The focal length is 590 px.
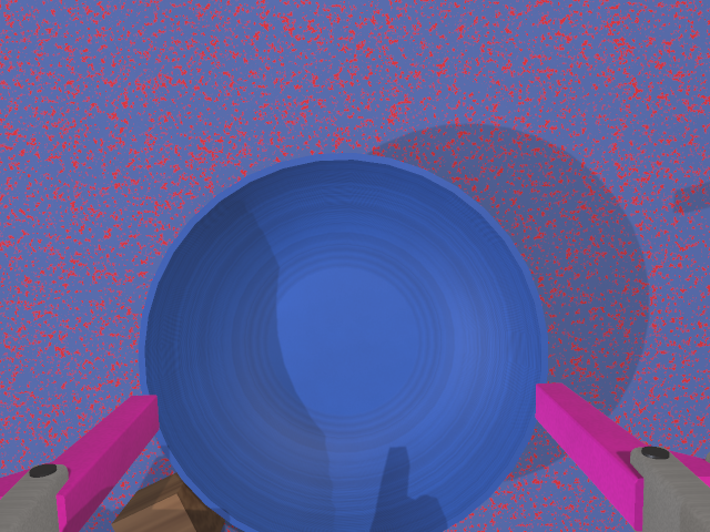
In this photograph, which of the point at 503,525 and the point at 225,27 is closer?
the point at 225,27

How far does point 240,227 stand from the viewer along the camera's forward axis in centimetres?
27.5

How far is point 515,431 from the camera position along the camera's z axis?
10.60 inches

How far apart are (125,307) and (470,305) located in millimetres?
176

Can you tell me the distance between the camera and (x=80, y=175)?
0.30 m

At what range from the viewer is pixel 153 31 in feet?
0.95

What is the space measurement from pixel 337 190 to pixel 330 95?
54 mm

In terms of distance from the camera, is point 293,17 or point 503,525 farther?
point 503,525

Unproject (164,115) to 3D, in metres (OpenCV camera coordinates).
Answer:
(-0.096, -0.076, 0.294)

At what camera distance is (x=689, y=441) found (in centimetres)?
31.1

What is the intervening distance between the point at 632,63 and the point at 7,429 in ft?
1.22

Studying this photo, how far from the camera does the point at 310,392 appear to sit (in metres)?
0.30

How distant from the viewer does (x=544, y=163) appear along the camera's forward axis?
299 mm

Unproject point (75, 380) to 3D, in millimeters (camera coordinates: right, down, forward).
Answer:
(-146, 60, 303)

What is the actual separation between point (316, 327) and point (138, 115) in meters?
0.14

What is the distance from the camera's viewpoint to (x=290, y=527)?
0.27 m
